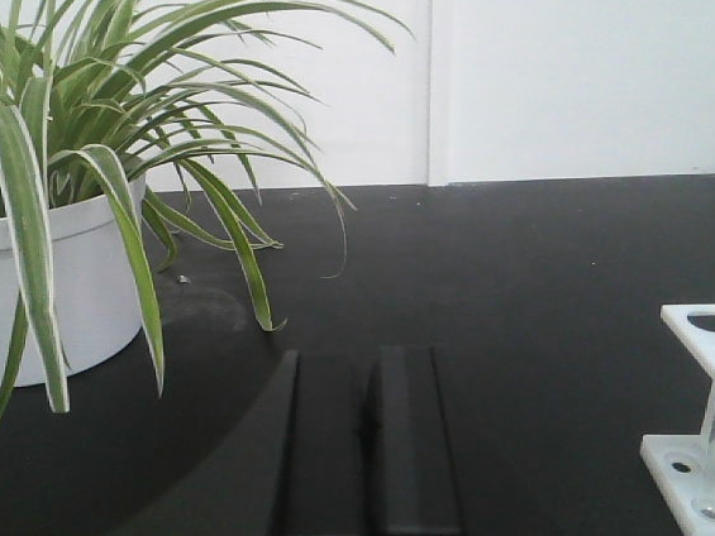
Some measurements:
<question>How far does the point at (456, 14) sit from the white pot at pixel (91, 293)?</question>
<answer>About 55.8 cm.</answer>
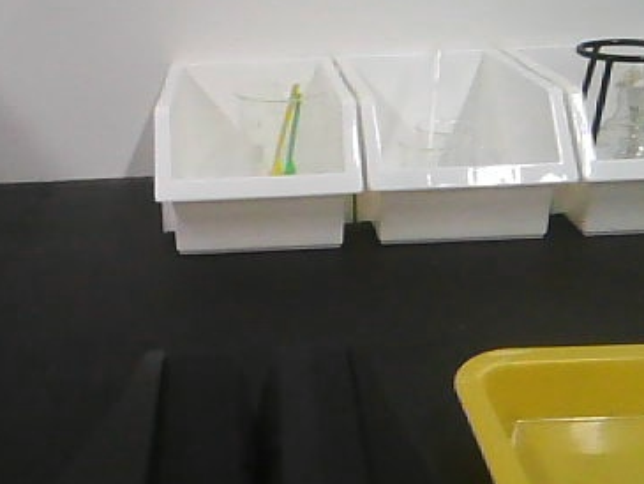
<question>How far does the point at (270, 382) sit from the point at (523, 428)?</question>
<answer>About 38.2 cm.</answer>
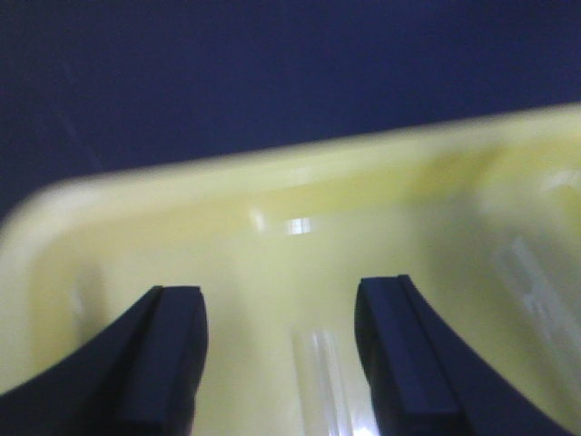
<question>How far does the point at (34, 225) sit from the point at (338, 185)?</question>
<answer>About 14.6 cm.</answer>
